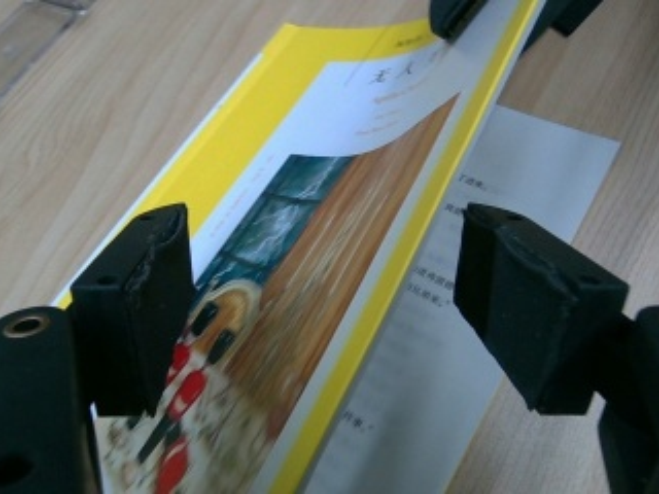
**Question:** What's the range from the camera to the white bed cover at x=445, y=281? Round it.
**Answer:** not in frame

